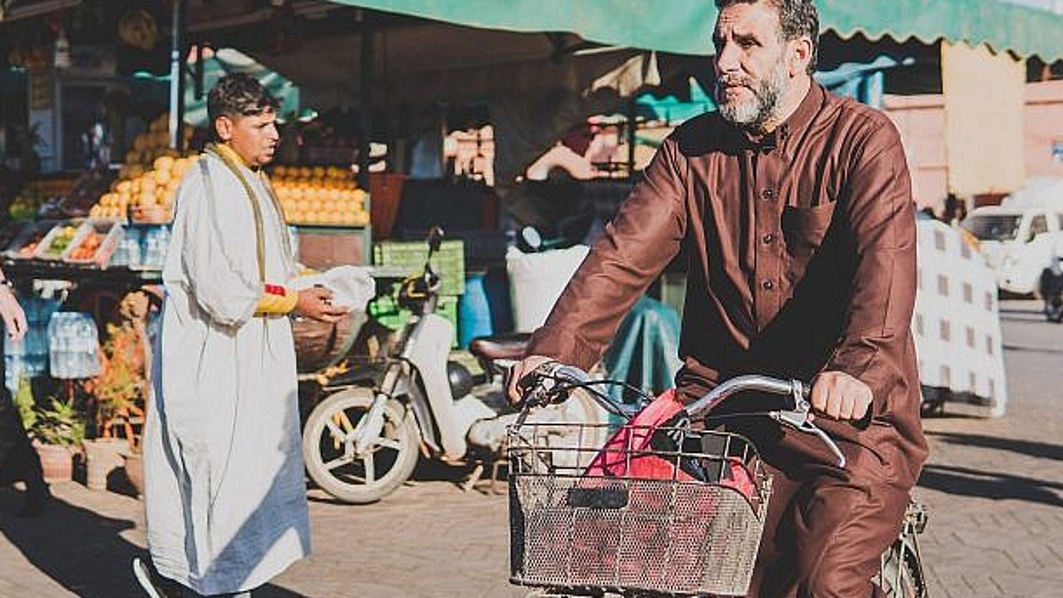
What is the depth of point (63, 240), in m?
9.648
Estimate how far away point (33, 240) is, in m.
10.219
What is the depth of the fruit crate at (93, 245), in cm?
921.5
